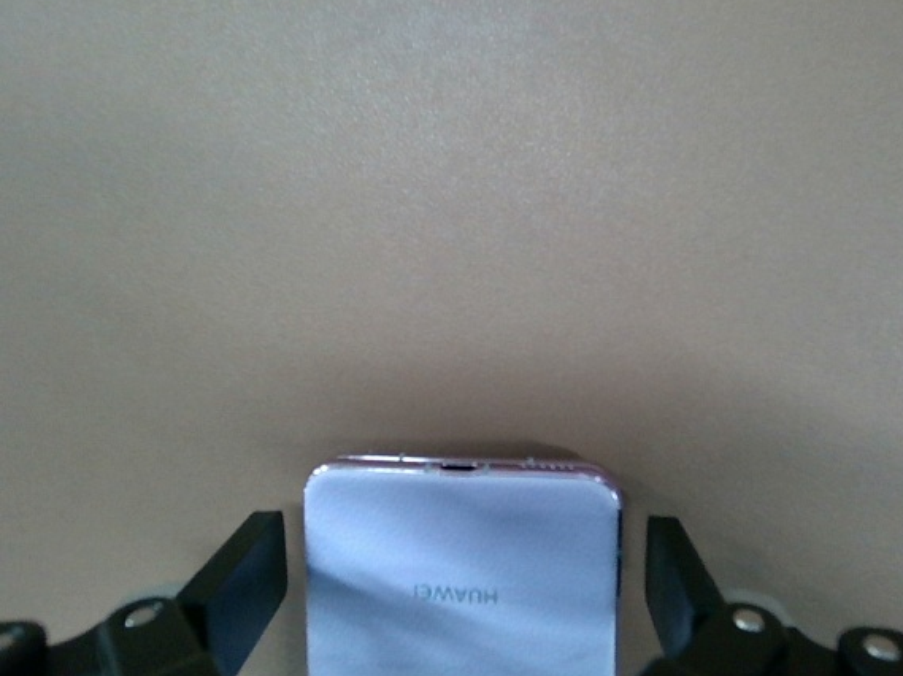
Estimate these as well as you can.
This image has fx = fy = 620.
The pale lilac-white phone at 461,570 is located 3.0 centimeters from the end effector's fingertips.
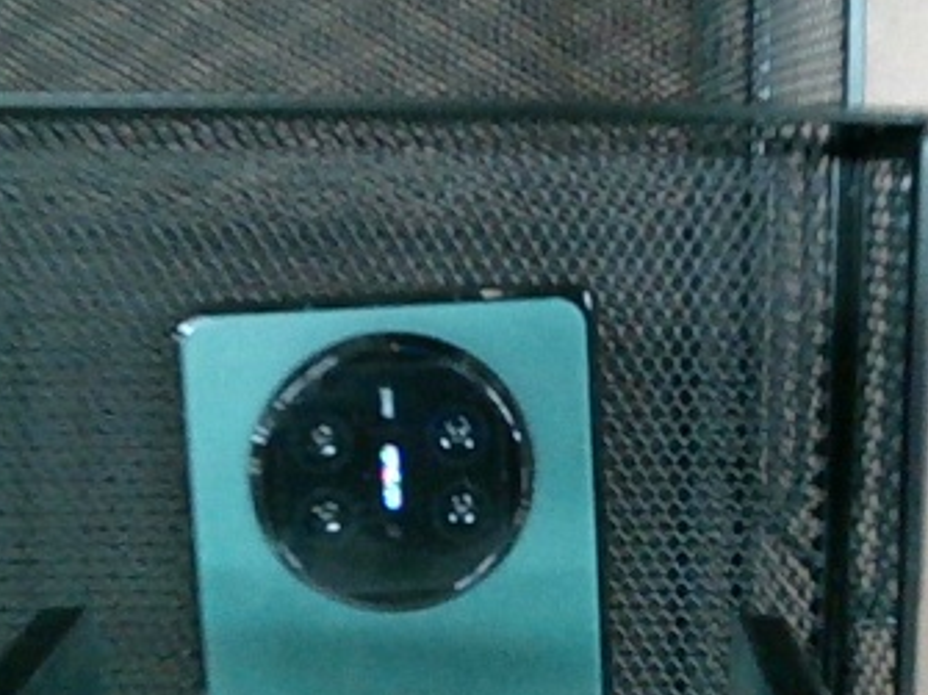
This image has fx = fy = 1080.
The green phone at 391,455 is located 3.0 centimeters from the end effector's fingertips.
